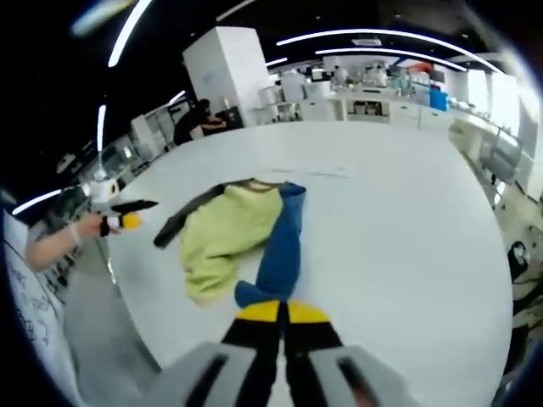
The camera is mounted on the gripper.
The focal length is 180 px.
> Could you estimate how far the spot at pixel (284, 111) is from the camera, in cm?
Its depth is about 293.9 cm.
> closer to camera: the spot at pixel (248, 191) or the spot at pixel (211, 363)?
The spot at pixel (211, 363) sits closer.
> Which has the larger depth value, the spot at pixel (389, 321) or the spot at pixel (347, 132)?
Looks like the spot at pixel (347, 132).
